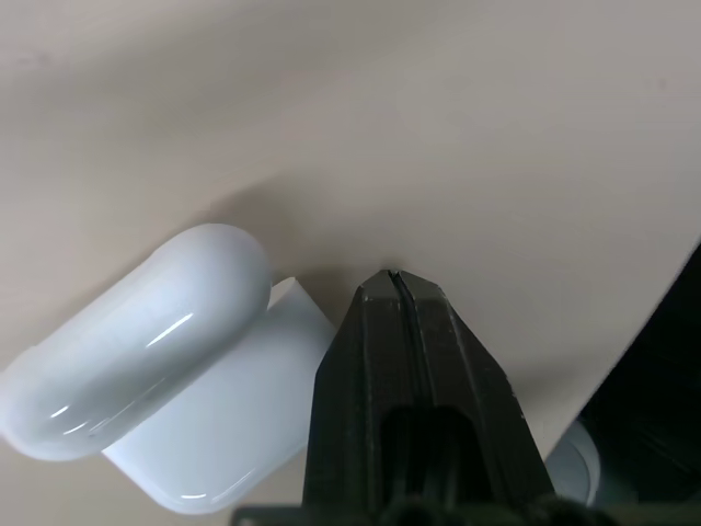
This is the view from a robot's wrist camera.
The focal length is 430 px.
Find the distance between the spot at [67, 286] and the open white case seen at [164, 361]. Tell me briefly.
Roughly 3.8 centimeters in a straight line.

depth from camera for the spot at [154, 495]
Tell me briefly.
8.3 centimeters or so.

